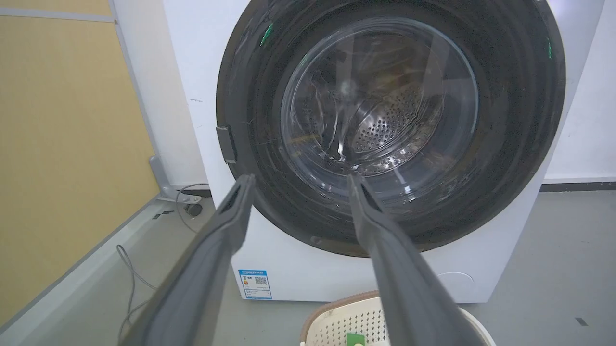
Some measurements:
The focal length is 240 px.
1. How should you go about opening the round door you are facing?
Grip it at the edge opposite its hinge and swing it gently along its arc without forcing it.
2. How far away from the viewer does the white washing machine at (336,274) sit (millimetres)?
530
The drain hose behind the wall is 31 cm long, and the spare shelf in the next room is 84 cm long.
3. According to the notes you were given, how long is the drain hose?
31 cm
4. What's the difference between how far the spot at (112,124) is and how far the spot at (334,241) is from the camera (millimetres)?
365
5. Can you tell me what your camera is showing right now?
Your two dark gripper fingers point toward a white front-loading machine with a big round dark-rimmed door, with a perforated container on the grey floor below it.
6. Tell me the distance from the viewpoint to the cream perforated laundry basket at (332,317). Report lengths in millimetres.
453
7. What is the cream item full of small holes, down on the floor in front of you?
It is a basket.
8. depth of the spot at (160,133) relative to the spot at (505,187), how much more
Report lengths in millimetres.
639
